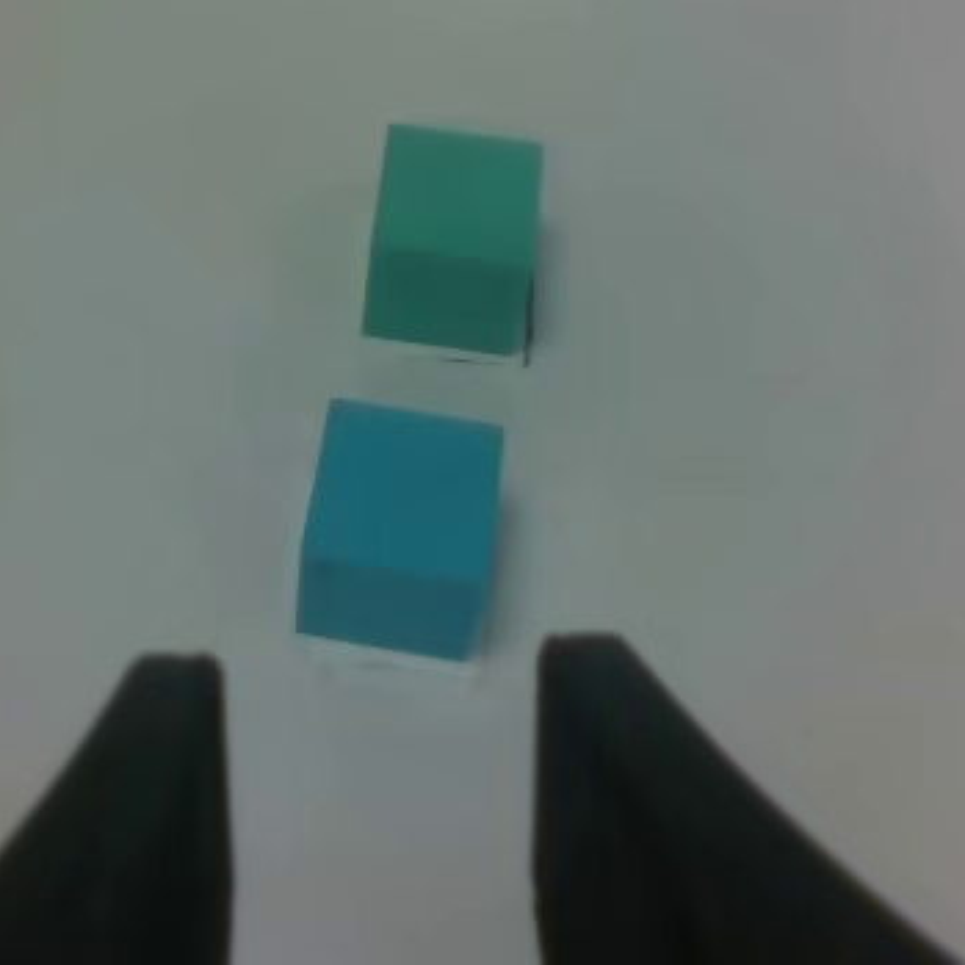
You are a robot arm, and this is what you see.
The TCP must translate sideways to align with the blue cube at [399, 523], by 23 mm to the right.
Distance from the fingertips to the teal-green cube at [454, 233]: 299 mm.
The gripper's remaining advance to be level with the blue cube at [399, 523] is 217 mm.
